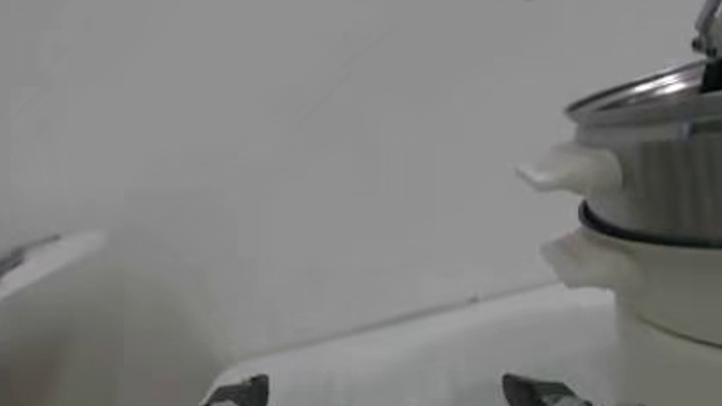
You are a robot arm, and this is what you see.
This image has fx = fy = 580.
**Work out how long the small cream side handle at <577, 169> is.
1) 5 cm 2) 10 cm**
1) 5 cm

